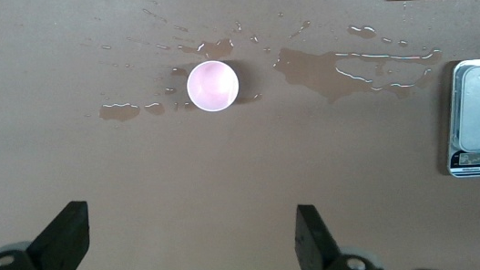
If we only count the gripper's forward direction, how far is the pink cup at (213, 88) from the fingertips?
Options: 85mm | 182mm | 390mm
390mm
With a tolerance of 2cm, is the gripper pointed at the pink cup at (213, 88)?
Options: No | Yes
No
